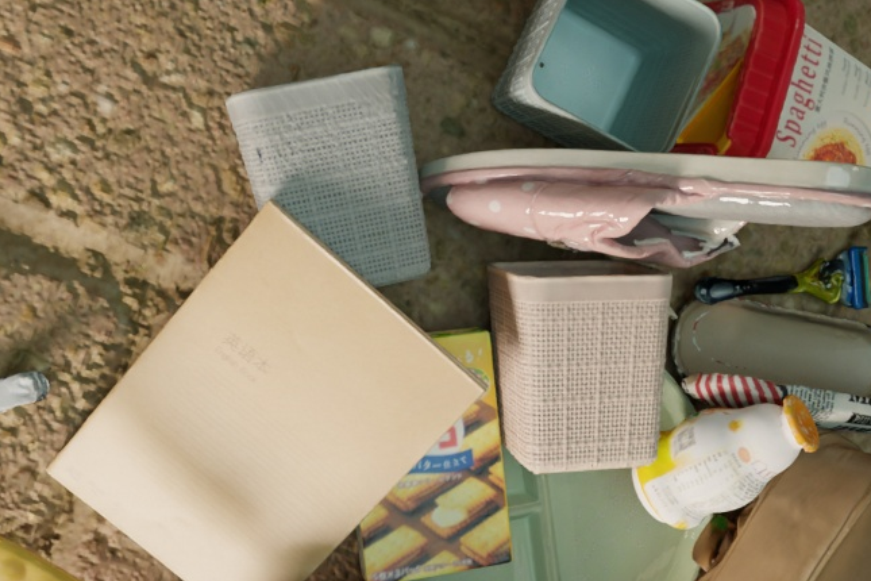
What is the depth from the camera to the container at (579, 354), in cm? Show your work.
Edges: (575, 260), (575, 472)
Physical span parallel to the image plane ~ 12.2 cm
Span in the image = 472 - 260 = 212 px
Focal length ~ 1240 px
Depth = focal length * physical span / span in the image = 1240 * 12.2 / 212 = 71.4 cm
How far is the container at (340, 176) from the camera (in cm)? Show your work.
Edges: (338, 74), (377, 287)
Physical span parallel to the image plane ~ 12.0 cm
Span in the image = sqrt((377 - 338)**2 + (287 - 74)**2) = 217 px
Depth = focal length * physical span / span in the image = 1240 * 12.0 / 217 = 68.6 cm
